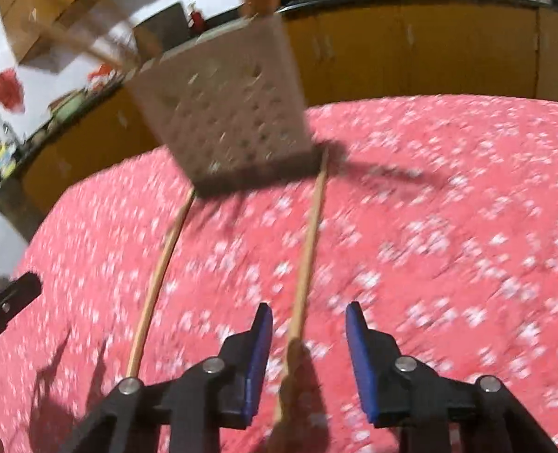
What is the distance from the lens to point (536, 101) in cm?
25.3

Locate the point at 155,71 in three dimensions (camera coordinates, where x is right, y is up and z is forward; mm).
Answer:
(-98, 119, 182)

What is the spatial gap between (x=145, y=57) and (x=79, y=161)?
175.0cm

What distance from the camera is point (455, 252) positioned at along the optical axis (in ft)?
0.504

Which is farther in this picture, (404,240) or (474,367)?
(404,240)

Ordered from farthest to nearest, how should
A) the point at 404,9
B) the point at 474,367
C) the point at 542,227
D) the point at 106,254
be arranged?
the point at 404,9 → the point at 106,254 → the point at 542,227 → the point at 474,367

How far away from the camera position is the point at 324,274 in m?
0.175

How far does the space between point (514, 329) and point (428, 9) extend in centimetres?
139.2

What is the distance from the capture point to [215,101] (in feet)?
0.676

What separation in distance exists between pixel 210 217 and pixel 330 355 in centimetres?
16.7

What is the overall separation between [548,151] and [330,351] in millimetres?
286

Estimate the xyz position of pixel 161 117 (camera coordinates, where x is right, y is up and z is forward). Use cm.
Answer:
(-10.2, 9.3, 21.7)

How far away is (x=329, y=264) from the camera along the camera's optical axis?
0.179 meters

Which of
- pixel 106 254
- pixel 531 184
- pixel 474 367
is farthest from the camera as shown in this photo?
pixel 106 254

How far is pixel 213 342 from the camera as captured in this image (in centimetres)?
16.5

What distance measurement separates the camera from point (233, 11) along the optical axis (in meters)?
1.404

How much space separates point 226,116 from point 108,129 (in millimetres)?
1692

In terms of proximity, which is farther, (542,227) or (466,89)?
(466,89)

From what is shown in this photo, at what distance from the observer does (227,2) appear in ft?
4.495

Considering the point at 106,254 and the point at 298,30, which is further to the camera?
the point at 298,30

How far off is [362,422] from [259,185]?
0.696ft

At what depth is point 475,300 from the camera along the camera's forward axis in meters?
0.128

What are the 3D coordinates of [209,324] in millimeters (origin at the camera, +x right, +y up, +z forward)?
(-47, -63, 176)
